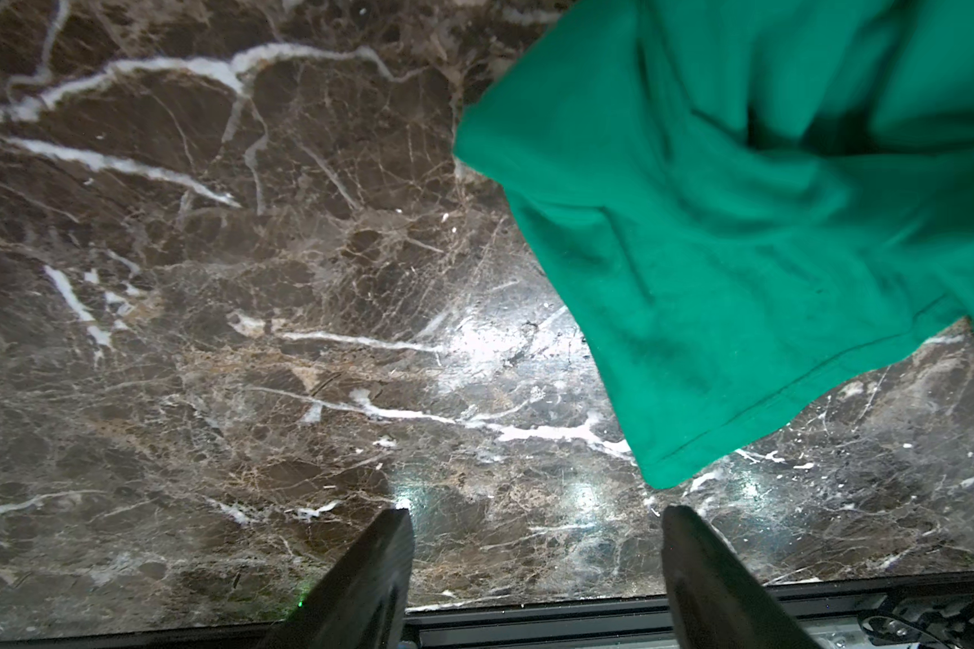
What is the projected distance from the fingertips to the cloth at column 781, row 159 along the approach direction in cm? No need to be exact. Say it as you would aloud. ten centimetres
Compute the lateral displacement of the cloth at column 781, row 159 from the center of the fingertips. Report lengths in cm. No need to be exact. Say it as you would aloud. ten centimetres to the right
